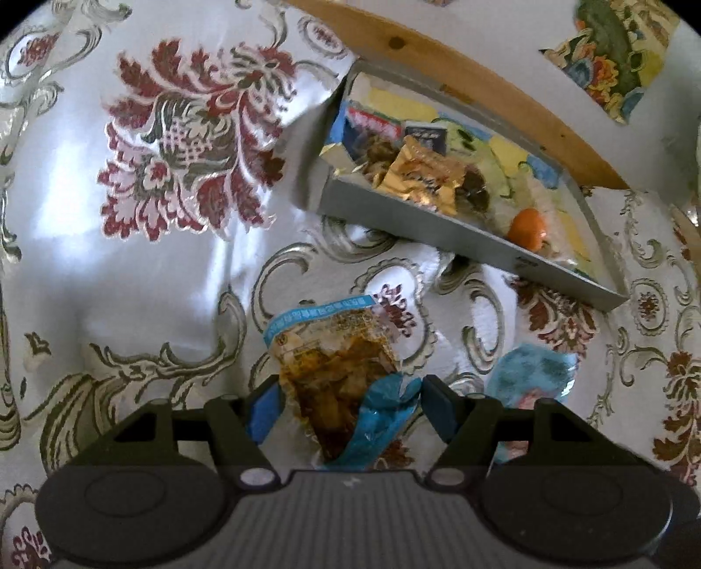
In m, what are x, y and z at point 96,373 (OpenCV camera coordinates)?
(-0.115, 0.031, 0.109)

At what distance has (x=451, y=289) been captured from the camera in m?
0.239

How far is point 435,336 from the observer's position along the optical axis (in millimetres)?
209

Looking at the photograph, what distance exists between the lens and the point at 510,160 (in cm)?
37.9

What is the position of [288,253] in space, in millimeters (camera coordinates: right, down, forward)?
(-44, -34, 214)

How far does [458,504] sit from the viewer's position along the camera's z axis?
50 millimetres

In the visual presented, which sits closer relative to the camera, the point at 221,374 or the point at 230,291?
the point at 221,374

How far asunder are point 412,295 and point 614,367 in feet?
0.900

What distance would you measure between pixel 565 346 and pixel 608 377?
100 millimetres

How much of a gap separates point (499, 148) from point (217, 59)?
365 mm

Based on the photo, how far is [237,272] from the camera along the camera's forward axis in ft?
0.610

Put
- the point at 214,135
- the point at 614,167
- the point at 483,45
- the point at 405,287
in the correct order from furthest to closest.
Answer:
1. the point at 614,167
2. the point at 483,45
3. the point at 405,287
4. the point at 214,135

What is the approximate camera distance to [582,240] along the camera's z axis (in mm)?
350

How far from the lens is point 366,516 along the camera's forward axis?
0.049 meters

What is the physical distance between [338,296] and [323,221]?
6.3 centimetres

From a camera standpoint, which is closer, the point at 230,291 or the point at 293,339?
the point at 293,339

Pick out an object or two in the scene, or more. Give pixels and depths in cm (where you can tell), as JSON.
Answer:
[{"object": "pale blue packet", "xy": [532, 372]}, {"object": "shallow grey tray", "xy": [438, 233], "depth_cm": 22.7}, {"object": "crinkled gold packet", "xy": [420, 174], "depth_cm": 22.2}, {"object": "wooden rail", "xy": [460, 65], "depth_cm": 32.6}]

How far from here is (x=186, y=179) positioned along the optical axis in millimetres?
160
